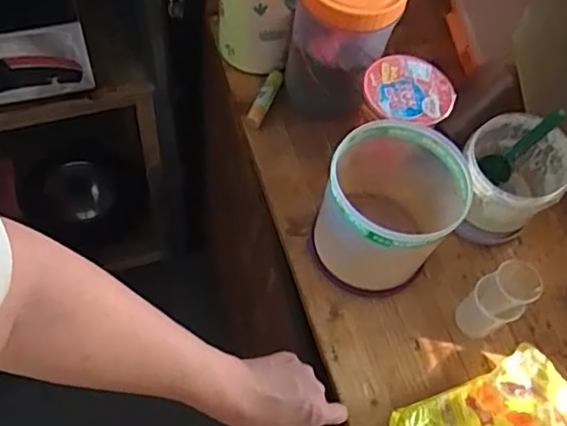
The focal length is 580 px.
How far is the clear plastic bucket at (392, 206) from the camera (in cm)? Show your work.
Edge pixels: (385, 120), (385, 292)
Physical size ≈ 19.2 cm
Size in the image = 292 - 120 = 172 px
Depth = focal length * physical size / size in the image = 580 * 19.2 / 172 = 64.7 cm
